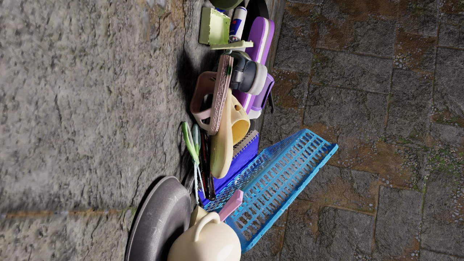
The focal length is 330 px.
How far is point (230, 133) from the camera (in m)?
0.719
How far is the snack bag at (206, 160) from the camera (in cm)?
73.3
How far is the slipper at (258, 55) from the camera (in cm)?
82.7
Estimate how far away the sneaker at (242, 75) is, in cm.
74.7
